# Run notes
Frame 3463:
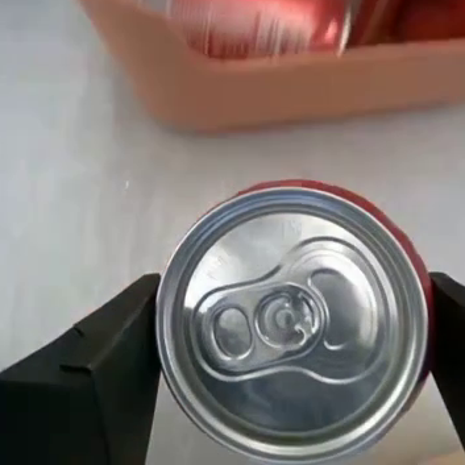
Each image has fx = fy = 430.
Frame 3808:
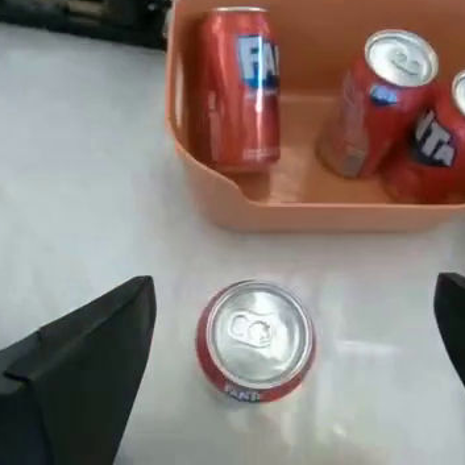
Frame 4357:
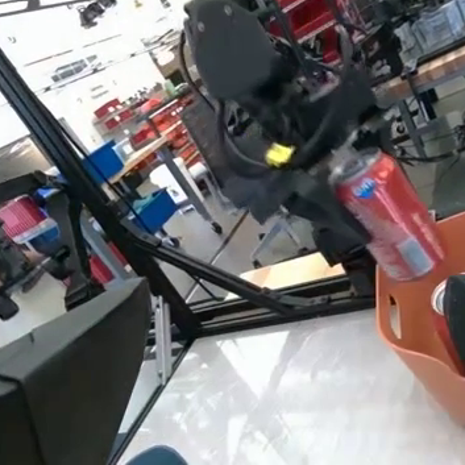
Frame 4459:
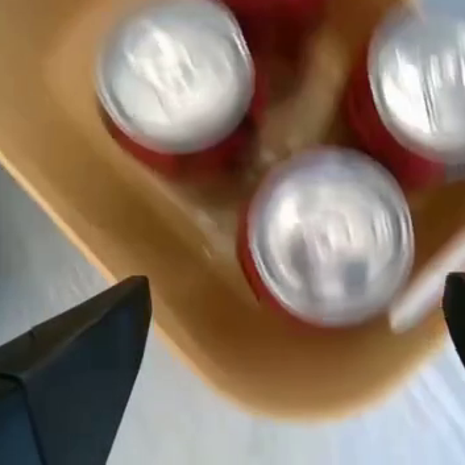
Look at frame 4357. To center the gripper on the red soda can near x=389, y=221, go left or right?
Right
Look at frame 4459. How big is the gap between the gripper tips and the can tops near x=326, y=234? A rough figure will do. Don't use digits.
Five centimetres
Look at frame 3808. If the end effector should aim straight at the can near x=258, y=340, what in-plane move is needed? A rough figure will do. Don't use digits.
One centimetre left, seven centimetres down
